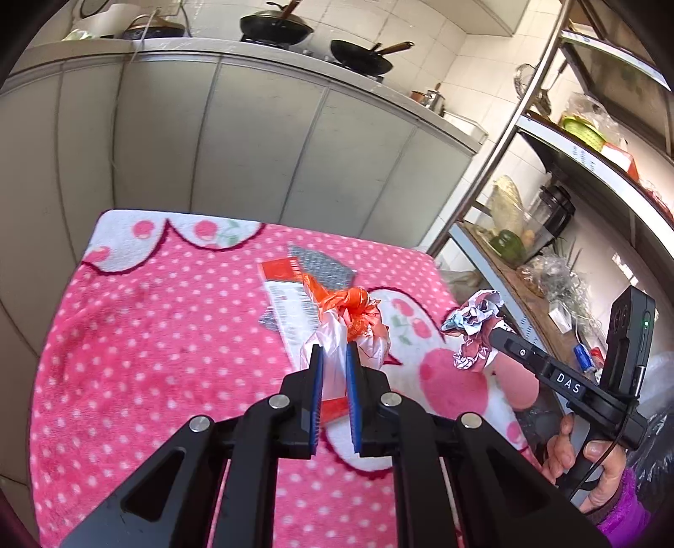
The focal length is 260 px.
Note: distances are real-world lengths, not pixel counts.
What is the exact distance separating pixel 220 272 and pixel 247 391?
13.4 cm

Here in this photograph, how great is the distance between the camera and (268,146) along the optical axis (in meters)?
0.840

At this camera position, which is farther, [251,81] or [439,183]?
[439,183]

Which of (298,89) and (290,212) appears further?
(290,212)

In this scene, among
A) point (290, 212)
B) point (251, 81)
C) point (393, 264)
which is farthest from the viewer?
point (290, 212)

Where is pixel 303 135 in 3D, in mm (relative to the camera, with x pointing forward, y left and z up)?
(844, 118, 559)

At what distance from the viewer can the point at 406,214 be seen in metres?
1.235

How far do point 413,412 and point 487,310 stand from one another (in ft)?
0.609

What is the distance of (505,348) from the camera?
18.5cm

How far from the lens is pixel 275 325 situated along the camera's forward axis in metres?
0.243

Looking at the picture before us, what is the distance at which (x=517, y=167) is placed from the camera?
81.8 cm

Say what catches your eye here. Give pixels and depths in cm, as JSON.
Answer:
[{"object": "knotted orange-and-white plastic bag", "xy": [350, 325], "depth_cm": 14.0}, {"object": "bench", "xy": [169, 337], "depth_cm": 18.6}]

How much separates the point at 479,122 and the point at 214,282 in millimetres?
1402

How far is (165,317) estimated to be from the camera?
7.73 inches

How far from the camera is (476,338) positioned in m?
0.215

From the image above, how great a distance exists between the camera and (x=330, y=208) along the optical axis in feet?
3.669

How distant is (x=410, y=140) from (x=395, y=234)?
0.514 m

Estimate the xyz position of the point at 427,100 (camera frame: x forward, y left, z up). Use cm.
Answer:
(103.7, -48.5, 97.5)
